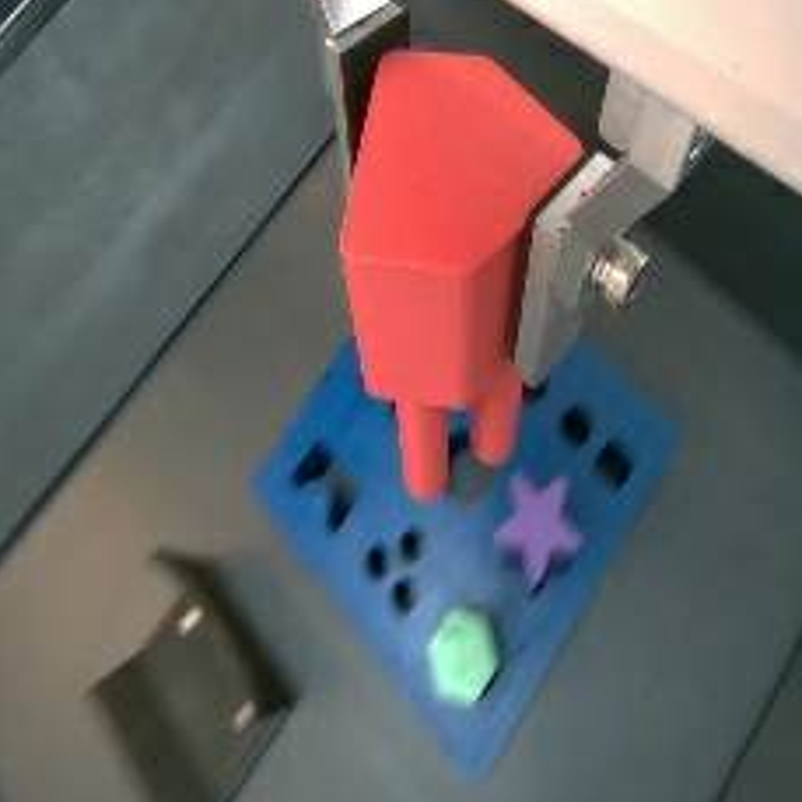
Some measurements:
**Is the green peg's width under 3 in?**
Yes.

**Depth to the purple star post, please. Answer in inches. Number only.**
11.3

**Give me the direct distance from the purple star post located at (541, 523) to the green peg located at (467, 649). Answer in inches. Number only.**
3.3

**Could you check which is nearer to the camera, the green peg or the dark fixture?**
green peg

